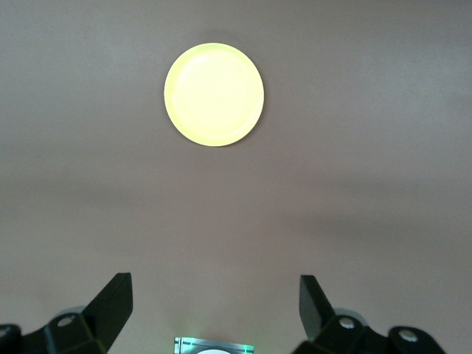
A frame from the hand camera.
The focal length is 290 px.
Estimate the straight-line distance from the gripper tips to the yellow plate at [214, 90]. ~17.3 in
